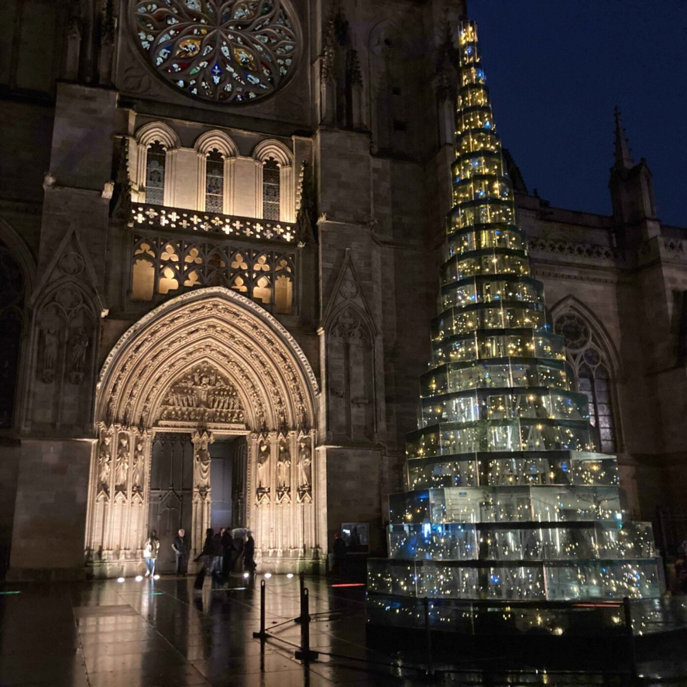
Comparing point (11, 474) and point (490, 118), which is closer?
point (490, 118)

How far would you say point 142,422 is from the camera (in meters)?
16.7

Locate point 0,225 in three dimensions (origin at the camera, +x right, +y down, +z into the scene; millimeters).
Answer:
(-7676, -2644, 16281)

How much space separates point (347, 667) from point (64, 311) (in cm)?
1138

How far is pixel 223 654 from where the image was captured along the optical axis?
625cm

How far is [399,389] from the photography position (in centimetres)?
1827

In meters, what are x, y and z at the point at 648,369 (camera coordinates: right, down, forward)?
(9.12, 0.78, 21.75)

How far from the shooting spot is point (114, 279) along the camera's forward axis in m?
16.0

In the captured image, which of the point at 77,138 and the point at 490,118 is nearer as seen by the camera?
the point at 490,118

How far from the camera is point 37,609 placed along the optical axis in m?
9.54

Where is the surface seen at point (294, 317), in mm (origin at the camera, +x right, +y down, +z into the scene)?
(-1170, -623, 17406)

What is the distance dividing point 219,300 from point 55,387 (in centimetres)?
411

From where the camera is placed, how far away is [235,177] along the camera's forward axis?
1852cm

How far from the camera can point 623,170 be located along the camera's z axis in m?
23.5

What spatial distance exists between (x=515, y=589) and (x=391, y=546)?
1682 mm

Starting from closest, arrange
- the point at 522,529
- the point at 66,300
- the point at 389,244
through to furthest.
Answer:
the point at 522,529 → the point at 66,300 → the point at 389,244

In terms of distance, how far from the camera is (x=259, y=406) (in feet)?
58.6

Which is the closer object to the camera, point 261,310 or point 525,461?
point 525,461

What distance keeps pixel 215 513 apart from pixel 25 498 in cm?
753

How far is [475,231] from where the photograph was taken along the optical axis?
9109 mm

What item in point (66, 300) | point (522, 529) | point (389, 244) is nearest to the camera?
point (522, 529)

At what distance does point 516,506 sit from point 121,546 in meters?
10.8

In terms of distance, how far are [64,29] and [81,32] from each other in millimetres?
1062
